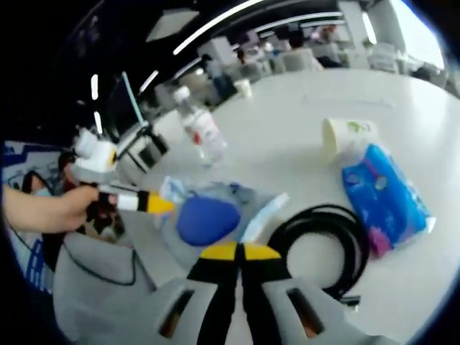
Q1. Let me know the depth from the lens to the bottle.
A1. The z-distance from the camera to the bottle is 26.1 centimeters.

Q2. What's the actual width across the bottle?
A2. Measured across, the bottle comes to 5.6 centimeters.

